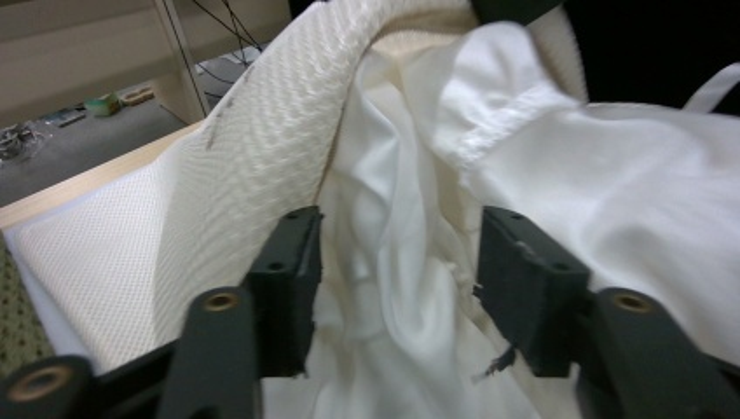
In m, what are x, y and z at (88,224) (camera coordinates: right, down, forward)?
(-0.260, 0.013, 0.346)

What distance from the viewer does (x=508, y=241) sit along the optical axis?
0.086 m

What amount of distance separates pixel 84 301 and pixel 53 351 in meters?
0.044

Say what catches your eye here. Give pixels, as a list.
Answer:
- white garment [611, 175]

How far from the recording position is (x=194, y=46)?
1.369 m

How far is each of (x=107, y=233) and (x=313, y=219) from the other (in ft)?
1.070

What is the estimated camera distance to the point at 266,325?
0.078m

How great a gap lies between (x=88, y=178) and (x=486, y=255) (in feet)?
1.504

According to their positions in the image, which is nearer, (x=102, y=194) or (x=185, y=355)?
(x=185, y=355)

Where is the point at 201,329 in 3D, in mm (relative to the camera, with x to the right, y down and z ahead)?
(-27, 19, 61)

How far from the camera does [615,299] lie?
0.068 meters

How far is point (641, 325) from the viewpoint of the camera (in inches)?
2.42

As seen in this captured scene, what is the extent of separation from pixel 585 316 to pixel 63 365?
0.088 meters

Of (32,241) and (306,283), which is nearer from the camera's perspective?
(306,283)

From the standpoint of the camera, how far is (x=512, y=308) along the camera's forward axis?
0.277 ft

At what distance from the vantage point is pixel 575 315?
0.074 meters

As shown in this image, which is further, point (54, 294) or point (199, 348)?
point (54, 294)

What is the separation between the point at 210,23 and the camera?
1.348 metres
